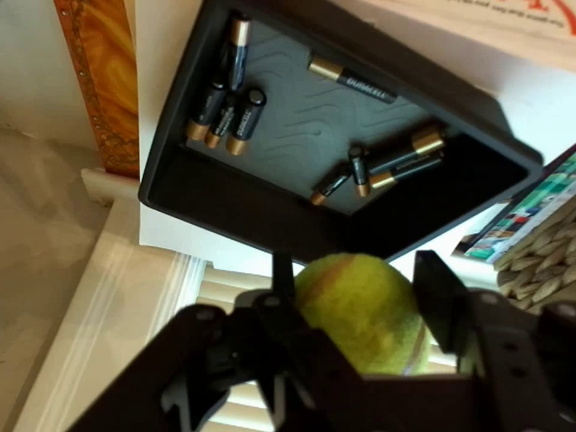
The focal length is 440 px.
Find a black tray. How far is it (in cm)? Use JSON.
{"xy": [240, 195], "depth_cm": 31.6}
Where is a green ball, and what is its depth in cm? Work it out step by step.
Location: (354, 296)
Endpoints: (316, 261), (424, 365)
Size in pixels = sqrt((424 - 316)^2 + (365 - 261)^2) = 150 px
True size: about 5.1 cm
Depth = focal length * true size / size in pixels = 440 * 5.1 / 150 = 15.0 cm
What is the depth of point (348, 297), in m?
0.15
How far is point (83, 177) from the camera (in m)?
0.45
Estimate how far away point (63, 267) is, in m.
0.45
